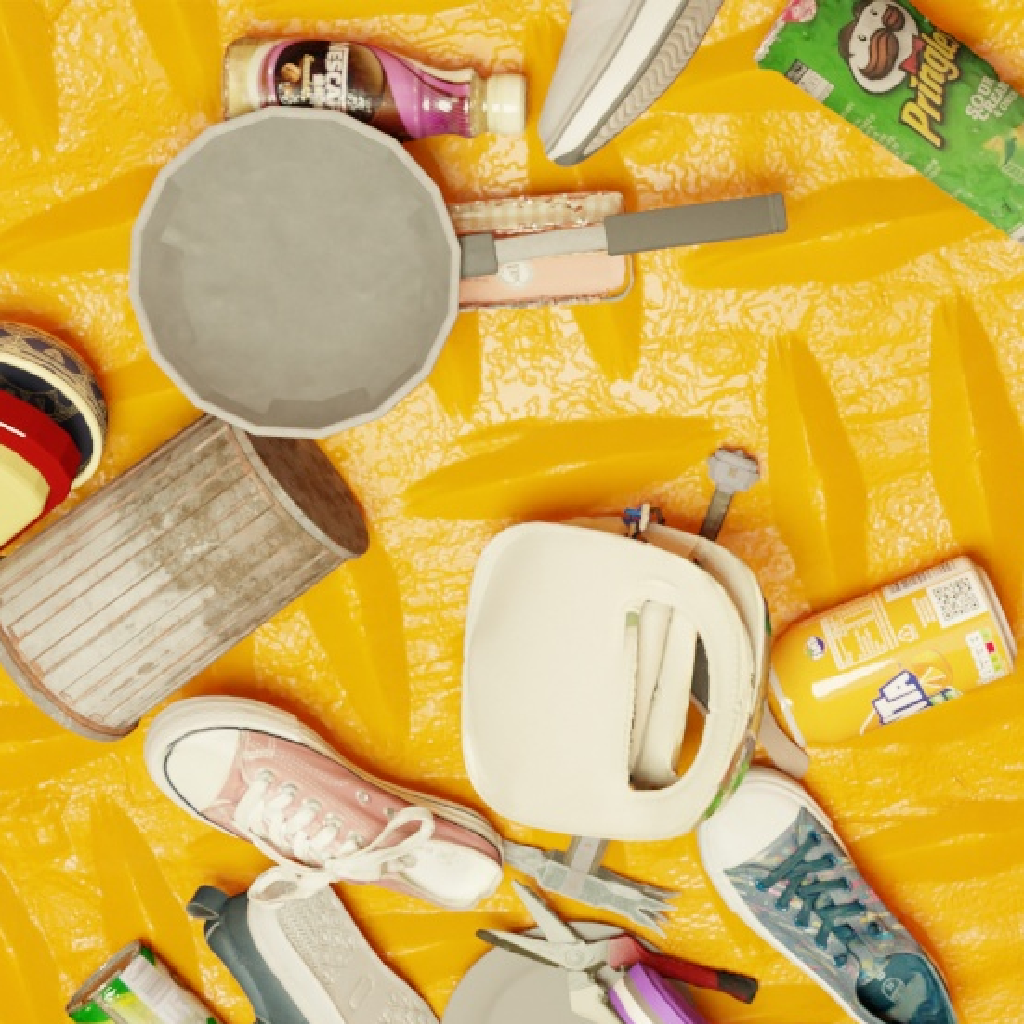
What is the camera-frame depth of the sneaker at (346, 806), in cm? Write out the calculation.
Edges: (154, 719), (489, 896)
Actual span across the view ≈ 23.2 cm
Apparent span = √((489 − 154)² + (896 − 719)²) = 379 px
Focal length ≈ 1710 px
Depth = focal length × actual span ÷ apparent span = 1710 × 23.2 ÷ 379 = 104.7 cm
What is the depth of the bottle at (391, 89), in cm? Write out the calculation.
Edges: (222, 70), (525, 109)
Actual span across the view ≈ 17.1 cm
Apparent span = √((525 − 222)² + (109 − 70)²) = 305 px
Depth = focal length × actual span ÷ apparent span = 1710 × 17.1 ÷ 305 = 95.9 cm
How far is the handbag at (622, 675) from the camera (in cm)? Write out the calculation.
Edges: (620, 528), (620, 841)
Actual span across the view ≈ 18.3 cm
Apparent span = 841 − 528 = 313 px
Depth = focal length × actual span ÷ apparent span = 1710 × 18.3 ÷ 313 = 100.0 cm
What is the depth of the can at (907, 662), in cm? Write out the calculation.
Edges: (772, 702), (1002, 608)
Actual span across the view ≈ 15.2 cm
Apparent span = √((1002 − 772)² + (702 − 608)²) = 248 px
Depth = focal length × actual span ÷ apparent span = 1710 × 15.2 ÷ 248 = 104.8 cm
